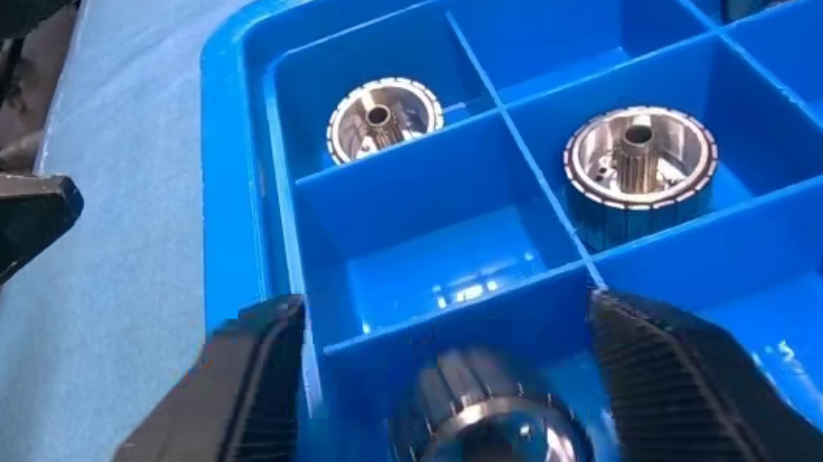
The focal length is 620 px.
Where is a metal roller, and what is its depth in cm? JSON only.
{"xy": [641, 165], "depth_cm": 14.3}
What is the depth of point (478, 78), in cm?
17.1
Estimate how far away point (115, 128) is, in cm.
27.8
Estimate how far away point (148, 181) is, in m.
0.24
